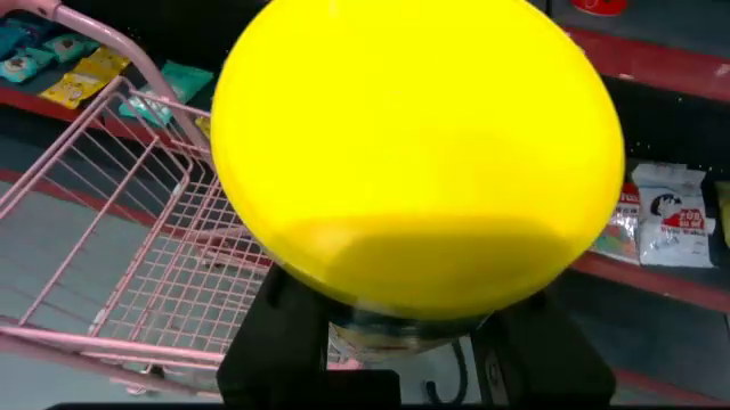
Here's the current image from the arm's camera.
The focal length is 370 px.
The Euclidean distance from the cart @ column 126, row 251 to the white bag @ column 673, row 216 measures 1.561 meters.
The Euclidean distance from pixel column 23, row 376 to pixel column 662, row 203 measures 1.629 meters.
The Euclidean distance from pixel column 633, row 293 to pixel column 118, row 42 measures 1.402 meters.
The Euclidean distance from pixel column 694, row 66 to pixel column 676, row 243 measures 0.464 meters.
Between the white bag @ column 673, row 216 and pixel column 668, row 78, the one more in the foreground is pixel column 668, row 78.
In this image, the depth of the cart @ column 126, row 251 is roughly 1.290 meters.
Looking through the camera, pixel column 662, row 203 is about 0.754 meters away.
